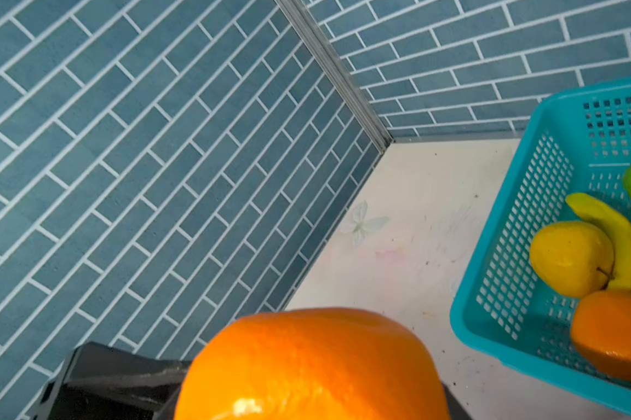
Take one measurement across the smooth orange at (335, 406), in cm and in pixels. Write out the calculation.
Real size ≈ 5.5 cm
Edge pixels: (177, 406), (446, 406)
Apparent size = 446 - 177 = 269 px
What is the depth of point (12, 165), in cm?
53.4
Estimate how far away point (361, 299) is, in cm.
63.2
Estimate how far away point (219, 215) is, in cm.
72.2
